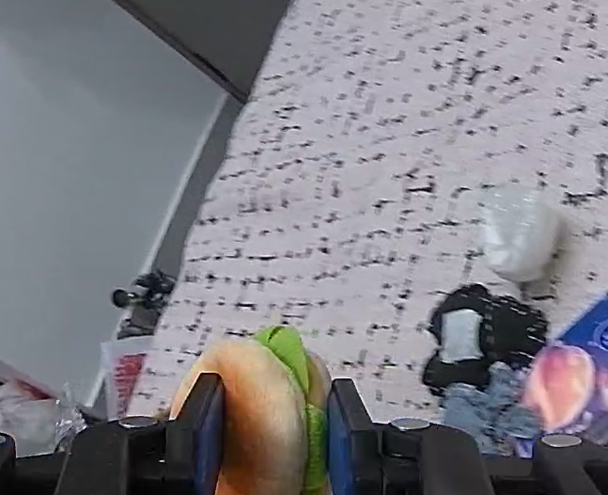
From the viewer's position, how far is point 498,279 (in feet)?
1.117

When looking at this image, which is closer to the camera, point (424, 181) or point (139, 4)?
point (424, 181)

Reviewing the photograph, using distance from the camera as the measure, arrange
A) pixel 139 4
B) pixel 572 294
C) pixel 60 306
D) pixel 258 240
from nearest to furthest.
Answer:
pixel 572 294 → pixel 258 240 → pixel 60 306 → pixel 139 4

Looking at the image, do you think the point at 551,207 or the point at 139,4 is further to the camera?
the point at 139,4

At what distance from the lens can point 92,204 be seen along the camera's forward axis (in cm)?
150.6

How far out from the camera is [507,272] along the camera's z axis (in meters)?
0.304

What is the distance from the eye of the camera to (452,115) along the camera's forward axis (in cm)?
44.3

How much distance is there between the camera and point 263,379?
0.133m

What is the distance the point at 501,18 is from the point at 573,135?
0.490 ft

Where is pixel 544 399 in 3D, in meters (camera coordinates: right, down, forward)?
(0.095, 0.060, 0.263)

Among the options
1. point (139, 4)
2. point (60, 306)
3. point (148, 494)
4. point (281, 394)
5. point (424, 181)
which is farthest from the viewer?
point (139, 4)

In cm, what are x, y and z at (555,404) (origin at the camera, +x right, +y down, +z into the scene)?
(9.8, 6.1, 25.8)

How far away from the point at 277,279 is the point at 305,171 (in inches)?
3.40

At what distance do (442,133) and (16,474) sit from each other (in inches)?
15.33

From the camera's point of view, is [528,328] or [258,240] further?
[258,240]

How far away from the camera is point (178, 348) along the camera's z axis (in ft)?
1.758

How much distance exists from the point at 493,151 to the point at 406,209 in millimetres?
65

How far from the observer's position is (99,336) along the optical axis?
1.476 meters

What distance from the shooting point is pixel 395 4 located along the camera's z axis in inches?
22.25

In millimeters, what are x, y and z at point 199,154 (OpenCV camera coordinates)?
(-256, -228, 1710)

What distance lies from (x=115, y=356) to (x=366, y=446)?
1299 mm

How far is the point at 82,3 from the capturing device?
1.536 m

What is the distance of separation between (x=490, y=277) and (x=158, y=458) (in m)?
0.272
